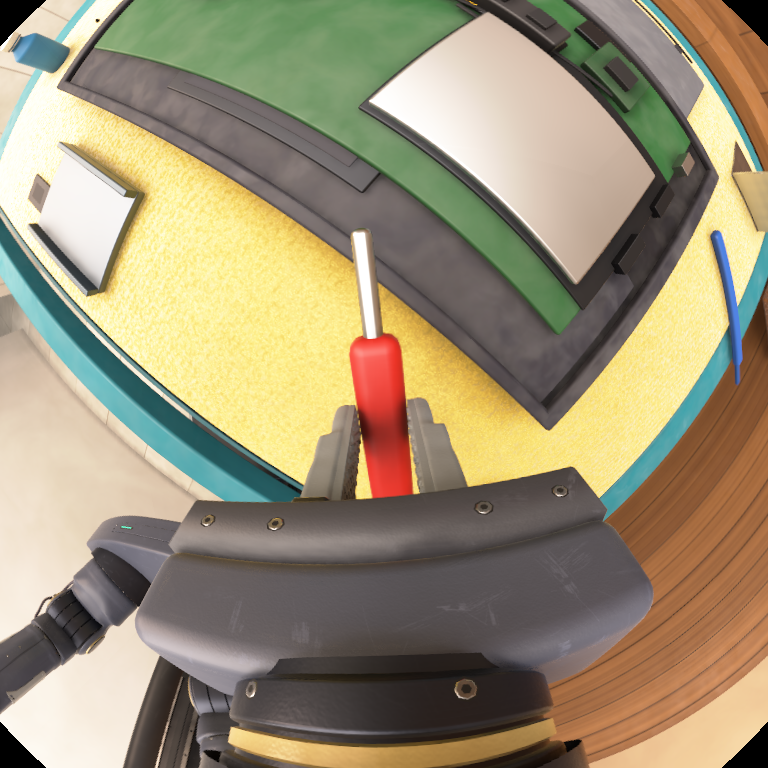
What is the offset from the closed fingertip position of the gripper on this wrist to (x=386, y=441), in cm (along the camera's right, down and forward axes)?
(0.2, 1.2, -0.3)

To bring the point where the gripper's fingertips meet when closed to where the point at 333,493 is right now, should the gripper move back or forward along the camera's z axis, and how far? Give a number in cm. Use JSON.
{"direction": "back", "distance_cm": 6.7}

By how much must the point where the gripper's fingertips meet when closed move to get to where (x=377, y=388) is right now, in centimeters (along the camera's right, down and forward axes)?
(-0.3, -1.6, -1.4)

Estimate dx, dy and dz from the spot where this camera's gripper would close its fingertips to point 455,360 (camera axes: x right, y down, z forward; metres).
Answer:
(0.065, -0.039, 0.109)

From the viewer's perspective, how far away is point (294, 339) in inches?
10.30

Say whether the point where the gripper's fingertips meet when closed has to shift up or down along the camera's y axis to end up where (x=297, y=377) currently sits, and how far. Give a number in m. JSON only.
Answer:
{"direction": "up", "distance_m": 0.024}

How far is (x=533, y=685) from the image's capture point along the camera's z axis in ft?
0.090

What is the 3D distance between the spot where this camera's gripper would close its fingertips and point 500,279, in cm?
14.1

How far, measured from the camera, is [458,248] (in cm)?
20.5

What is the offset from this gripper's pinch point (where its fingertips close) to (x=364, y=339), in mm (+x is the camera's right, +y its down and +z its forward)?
(-9, -39, -17)

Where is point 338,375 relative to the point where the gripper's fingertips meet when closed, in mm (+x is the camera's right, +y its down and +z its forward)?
(-40, -26, 112)

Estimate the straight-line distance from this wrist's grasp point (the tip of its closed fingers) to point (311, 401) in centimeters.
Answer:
13.9

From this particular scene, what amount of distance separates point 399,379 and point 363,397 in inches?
0.78

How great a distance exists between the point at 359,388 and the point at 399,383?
0.065ft

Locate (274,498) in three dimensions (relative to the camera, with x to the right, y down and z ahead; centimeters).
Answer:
(-13.5, 14.2, 34.7)

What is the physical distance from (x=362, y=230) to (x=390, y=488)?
0.453 feet

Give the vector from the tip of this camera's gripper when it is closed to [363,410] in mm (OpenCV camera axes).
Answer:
(-10, -5, -9)

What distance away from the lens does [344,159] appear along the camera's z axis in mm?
174

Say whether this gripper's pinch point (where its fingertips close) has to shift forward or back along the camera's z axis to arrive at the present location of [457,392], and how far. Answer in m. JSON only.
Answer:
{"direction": "forward", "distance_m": 0.120}

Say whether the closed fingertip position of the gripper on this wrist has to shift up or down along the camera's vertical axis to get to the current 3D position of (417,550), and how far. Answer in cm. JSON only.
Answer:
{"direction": "down", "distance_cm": 1.6}
